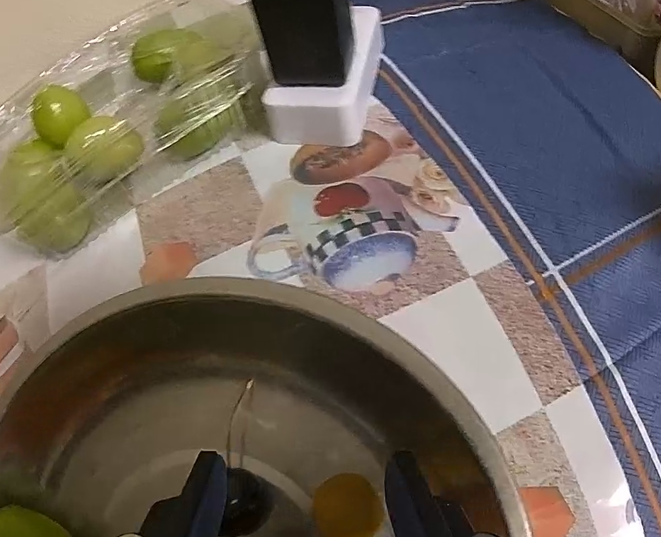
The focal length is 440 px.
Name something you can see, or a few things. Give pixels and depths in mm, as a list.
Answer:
- small yellow-brown fruit [347,510]: 122 mm
- steel bowl [234,290]: 152 mm
- white block [318,114]: 210 mm
- dark cherry [244,503]: 129 mm

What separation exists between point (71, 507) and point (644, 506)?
9.74 inches

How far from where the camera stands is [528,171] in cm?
20.3

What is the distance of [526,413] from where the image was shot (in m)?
0.146

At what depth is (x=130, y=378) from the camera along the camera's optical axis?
16.7 centimetres

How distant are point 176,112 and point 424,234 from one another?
13.4 centimetres

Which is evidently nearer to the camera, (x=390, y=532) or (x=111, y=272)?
(x=390, y=532)

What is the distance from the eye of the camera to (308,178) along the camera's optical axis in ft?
0.709

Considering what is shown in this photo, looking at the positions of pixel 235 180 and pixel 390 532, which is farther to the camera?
pixel 235 180

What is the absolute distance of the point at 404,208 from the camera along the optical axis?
0.198 m

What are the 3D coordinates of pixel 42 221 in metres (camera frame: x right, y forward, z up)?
(-0.147, 0.189, 0.031)

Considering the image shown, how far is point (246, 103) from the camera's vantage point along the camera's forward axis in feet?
0.726

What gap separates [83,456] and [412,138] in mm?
225

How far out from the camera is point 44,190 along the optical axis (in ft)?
0.641

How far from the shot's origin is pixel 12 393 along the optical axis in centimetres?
14.5

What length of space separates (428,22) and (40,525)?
38.0cm

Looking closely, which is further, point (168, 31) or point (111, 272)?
point (168, 31)

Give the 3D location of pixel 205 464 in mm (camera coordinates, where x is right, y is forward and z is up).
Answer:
(-32, 98, -49)
